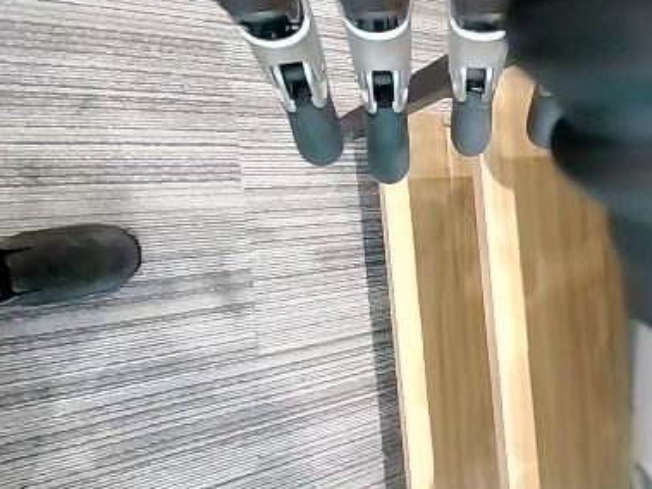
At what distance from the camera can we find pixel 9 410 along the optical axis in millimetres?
523

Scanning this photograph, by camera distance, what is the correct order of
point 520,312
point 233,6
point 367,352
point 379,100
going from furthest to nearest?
1. point 367,352
2. point 520,312
3. point 379,100
4. point 233,6

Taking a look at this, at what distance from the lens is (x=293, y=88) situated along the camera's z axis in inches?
5.80

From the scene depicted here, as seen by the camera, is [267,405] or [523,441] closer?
[523,441]

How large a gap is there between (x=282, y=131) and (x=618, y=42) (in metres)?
0.586

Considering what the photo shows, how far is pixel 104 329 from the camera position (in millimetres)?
550

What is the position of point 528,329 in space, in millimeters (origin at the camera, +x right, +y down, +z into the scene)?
(159, 67, 389)

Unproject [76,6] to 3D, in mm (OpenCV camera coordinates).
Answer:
(-232, -227, 545)

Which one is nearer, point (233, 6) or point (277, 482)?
point (233, 6)

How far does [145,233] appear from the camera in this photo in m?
0.562

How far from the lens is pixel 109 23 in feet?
1.815

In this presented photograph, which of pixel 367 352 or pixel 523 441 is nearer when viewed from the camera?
pixel 523 441

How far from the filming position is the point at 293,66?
13.8cm

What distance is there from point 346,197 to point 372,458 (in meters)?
0.329

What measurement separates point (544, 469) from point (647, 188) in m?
0.413

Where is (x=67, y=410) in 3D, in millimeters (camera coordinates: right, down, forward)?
(-234, 154, 539)

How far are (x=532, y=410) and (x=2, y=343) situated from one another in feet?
1.518

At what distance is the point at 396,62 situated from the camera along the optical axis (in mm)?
138

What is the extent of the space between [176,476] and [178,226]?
25.5 cm

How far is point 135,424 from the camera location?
0.559 m

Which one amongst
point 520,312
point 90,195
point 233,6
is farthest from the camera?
point 90,195

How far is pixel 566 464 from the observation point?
1.292ft

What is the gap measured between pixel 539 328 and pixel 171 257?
37.4cm
